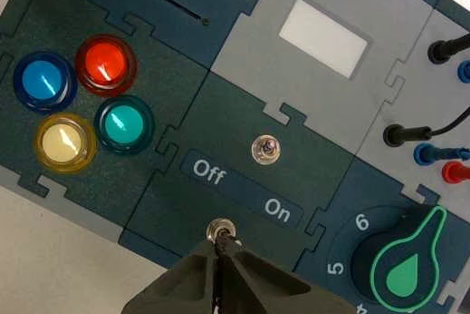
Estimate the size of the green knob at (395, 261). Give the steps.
Real size ≈ 5.2 cm
Edge pixels: (390, 309), (401, 218)
Apparent size = √((401 − 390)² + (309 − 218)²) = 92 px
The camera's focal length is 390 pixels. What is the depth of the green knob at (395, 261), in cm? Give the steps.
Depth = focal length × real size / apparent size = 390 × 5.2 / 92 = 22.0 cm
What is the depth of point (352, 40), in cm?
22.0
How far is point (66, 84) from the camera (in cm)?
19.9
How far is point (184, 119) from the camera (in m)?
0.212
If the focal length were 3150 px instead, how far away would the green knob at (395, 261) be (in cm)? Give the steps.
Depth = focal length × real size / apparent size = 3150 × 5.2 / 92 = 178.0 cm
